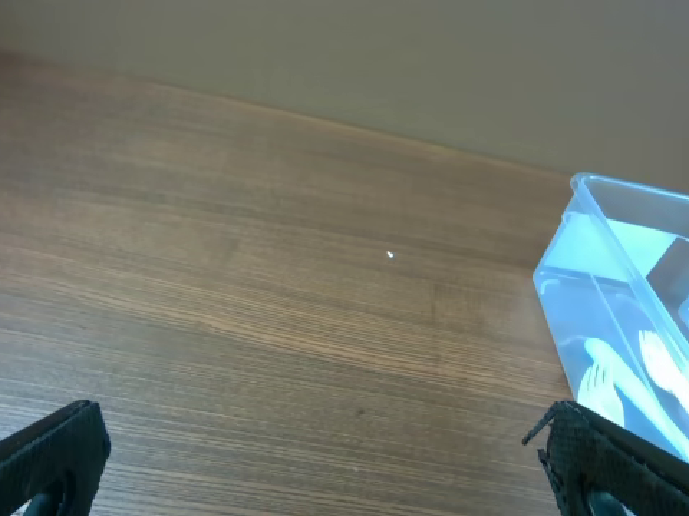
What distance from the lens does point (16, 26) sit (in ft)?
1.862

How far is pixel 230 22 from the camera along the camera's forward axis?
0.543m

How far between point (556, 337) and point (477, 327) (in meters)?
0.059

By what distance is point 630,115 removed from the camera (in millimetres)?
568

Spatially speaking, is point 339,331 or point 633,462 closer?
point 633,462

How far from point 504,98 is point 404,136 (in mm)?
128

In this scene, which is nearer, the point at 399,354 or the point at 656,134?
the point at 399,354

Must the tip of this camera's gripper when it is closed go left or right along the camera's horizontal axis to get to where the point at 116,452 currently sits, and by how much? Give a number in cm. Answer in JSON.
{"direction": "left", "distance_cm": 11.1}

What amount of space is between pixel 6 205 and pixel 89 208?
0.061 meters

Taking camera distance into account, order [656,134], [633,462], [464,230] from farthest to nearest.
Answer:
[656,134], [464,230], [633,462]

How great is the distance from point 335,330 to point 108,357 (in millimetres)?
145

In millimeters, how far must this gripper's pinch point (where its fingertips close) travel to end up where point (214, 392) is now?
192

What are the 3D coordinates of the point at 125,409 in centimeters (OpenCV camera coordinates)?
(-12.0, 8.3, 24.9)

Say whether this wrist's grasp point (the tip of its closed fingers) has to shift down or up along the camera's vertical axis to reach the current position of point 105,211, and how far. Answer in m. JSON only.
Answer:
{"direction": "up", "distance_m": 0.072}

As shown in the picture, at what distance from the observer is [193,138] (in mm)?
499

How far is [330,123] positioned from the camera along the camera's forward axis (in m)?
0.597

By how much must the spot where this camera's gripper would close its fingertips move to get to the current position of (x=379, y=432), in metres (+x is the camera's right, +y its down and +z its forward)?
(0.025, 0.067, 0.175)

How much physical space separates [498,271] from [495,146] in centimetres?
25.3

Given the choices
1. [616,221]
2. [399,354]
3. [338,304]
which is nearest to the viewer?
[399,354]

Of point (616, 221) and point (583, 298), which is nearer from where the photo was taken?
point (583, 298)

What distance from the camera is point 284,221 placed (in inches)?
16.31

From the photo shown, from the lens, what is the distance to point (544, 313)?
381 millimetres

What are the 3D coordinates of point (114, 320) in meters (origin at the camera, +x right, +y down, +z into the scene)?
(-0.148, 0.040, 0.293)

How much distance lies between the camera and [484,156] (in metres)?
0.605

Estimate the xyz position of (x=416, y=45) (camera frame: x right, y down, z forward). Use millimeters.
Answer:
(83, -247, 541)

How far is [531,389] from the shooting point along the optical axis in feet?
1.049

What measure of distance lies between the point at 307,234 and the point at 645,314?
251 mm
